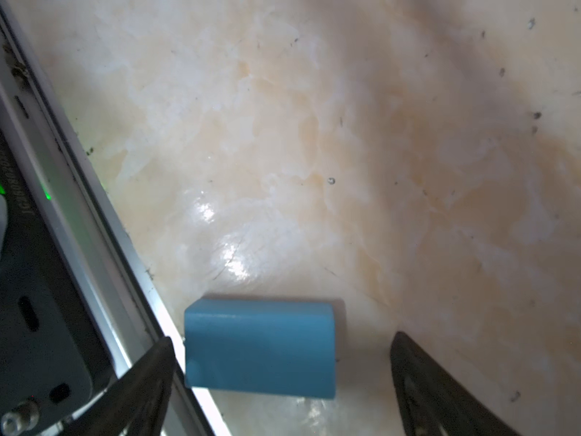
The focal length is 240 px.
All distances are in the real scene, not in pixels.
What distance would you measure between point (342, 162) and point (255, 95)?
4.7cm

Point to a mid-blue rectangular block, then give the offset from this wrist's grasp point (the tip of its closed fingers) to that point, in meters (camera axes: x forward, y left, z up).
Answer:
(260, 347), offset (-0.005, 0.007, 0.004)

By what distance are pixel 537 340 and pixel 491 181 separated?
57mm

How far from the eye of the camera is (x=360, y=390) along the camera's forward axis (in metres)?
0.10

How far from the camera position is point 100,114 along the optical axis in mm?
111

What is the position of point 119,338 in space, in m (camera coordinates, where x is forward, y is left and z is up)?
(0.106, 0.077, -0.051)

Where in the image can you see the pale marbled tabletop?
(341,150)

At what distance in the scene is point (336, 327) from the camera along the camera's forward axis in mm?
103

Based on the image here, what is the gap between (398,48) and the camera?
0.10 meters

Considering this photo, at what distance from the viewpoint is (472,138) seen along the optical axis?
0.322 feet

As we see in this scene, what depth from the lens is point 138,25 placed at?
10.9 centimetres

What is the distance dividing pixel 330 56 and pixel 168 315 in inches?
5.01

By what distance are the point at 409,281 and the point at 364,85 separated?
0.08m

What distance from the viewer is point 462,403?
65mm

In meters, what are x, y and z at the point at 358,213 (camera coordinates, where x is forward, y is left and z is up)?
(0.102, -0.027, 0.002)

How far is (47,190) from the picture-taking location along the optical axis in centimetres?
10.8
